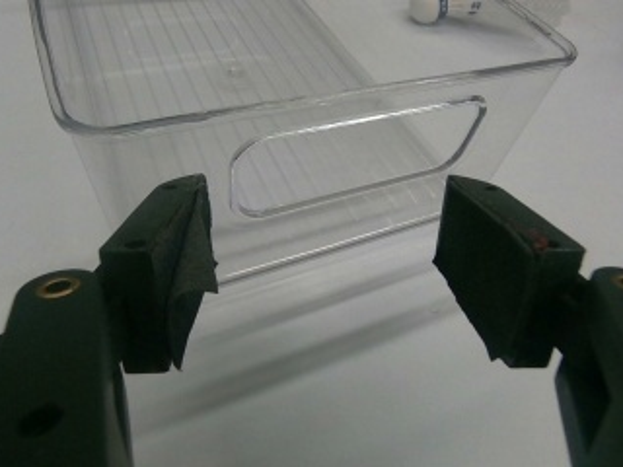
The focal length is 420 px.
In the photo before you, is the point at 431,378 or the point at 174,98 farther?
the point at 174,98

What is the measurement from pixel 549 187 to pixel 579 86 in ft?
0.39

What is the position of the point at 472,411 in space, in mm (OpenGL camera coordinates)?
(53, -59, -141)

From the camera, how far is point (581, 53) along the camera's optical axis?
0.32m

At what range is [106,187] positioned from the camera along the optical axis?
3.95 inches

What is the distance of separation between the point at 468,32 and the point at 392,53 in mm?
80

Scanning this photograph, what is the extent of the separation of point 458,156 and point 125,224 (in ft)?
0.40

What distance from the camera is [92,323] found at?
0.06 m

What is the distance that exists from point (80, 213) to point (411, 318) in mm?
136

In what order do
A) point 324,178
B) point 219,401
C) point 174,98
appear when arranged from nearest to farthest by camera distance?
point 219,401 → point 324,178 → point 174,98

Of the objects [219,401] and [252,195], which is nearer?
[219,401]

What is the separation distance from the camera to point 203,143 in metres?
0.10

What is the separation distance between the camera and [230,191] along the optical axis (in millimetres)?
116

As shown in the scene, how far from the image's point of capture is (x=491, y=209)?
8.9cm

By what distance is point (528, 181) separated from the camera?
21.8 cm

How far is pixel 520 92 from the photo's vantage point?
0.14m

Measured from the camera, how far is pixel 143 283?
2.86 inches

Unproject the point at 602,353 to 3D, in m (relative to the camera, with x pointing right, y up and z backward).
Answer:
(0.044, -0.018, -0.064)

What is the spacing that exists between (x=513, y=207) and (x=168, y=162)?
78 mm

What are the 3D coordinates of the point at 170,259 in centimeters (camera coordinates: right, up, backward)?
(-2.7, -0.5, -7.9)

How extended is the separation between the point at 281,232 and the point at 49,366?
12.2cm

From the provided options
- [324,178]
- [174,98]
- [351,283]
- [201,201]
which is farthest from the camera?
[174,98]
